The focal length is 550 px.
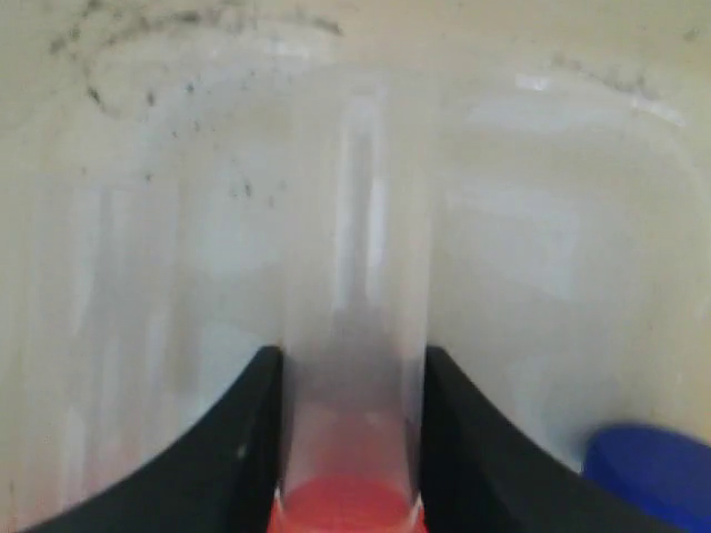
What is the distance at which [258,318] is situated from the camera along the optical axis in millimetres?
125

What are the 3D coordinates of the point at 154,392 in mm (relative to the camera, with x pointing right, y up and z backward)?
(-47, -35, -129)

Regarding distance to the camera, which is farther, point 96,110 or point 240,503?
point 96,110

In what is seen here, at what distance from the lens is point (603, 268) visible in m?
0.12

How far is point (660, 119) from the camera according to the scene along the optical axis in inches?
4.42

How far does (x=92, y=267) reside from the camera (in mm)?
124

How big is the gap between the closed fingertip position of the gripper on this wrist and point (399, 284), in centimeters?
2.5

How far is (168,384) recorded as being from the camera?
0.13 meters

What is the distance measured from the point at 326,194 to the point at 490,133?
37 mm

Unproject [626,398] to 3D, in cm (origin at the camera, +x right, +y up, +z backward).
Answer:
(6.2, -3.5, -12.6)

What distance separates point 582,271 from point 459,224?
0.03 metres

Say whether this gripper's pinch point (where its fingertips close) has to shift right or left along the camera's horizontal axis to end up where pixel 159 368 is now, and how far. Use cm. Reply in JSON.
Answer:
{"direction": "left", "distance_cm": 4.5}

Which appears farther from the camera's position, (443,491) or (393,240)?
(393,240)

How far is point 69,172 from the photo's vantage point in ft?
0.39

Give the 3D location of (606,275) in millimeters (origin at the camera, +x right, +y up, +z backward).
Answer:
(55, -7, -120)

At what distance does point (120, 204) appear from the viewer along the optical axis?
0.398 feet

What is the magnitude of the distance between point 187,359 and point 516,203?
0.268 feet

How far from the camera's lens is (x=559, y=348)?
0.12 meters

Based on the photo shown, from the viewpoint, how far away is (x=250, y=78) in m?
0.12

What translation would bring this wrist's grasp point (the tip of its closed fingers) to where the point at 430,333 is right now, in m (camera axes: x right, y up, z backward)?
(0.018, 0.011, -0.004)

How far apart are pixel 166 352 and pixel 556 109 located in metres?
0.10

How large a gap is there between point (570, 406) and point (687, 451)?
24 mm

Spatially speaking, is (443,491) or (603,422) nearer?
(443,491)
